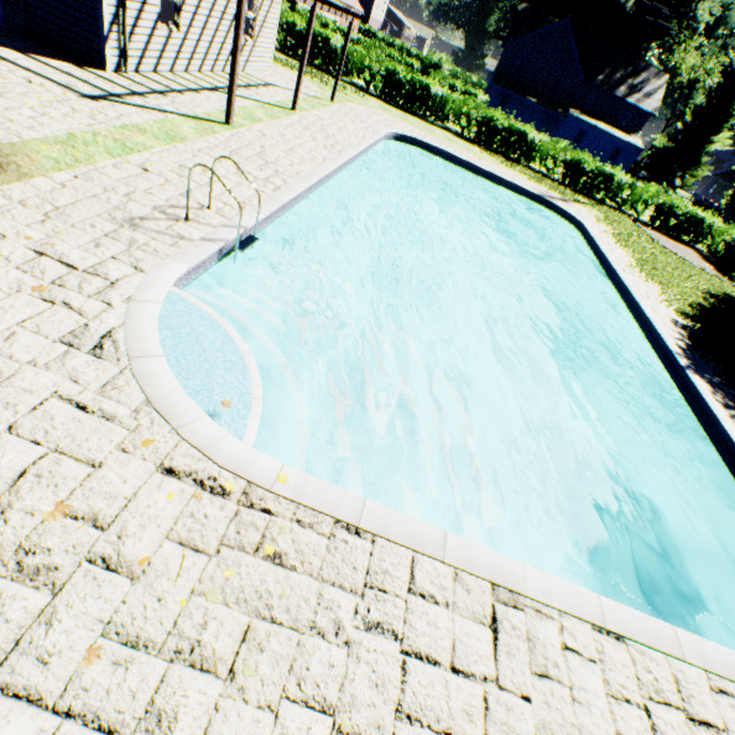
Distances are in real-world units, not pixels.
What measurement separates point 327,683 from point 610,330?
13263 millimetres

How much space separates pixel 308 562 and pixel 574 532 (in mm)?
6028

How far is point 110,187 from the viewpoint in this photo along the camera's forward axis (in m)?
6.31

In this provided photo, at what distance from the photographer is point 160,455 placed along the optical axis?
134 inches

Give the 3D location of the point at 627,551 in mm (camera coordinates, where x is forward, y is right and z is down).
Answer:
(7302, 4865, 3437)

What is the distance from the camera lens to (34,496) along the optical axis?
2866mm

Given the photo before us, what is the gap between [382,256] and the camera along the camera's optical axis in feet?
46.8

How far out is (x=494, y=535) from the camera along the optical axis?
6.48 metres

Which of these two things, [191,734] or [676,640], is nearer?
[191,734]

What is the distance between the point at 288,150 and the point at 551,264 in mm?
14194

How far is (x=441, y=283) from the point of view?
14.3 meters

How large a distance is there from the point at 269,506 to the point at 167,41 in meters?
14.4

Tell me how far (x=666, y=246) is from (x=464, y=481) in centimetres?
2294

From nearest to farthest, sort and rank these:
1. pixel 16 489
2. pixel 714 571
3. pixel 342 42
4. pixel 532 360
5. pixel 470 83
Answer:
1. pixel 16 489
2. pixel 714 571
3. pixel 532 360
4. pixel 342 42
5. pixel 470 83

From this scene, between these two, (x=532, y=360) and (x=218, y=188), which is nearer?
(x=218, y=188)

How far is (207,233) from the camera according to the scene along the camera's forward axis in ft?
20.7

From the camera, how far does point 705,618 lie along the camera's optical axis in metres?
6.49

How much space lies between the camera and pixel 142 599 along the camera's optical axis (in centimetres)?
264

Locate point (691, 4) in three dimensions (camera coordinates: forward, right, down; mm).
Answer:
(53433, 43262, -48464)

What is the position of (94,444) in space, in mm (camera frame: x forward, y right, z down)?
(3288, -2261, 645)

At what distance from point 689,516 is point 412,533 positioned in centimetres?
718

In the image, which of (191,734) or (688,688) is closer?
(191,734)

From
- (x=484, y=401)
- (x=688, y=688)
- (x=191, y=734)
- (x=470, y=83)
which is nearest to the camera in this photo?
(x=191, y=734)
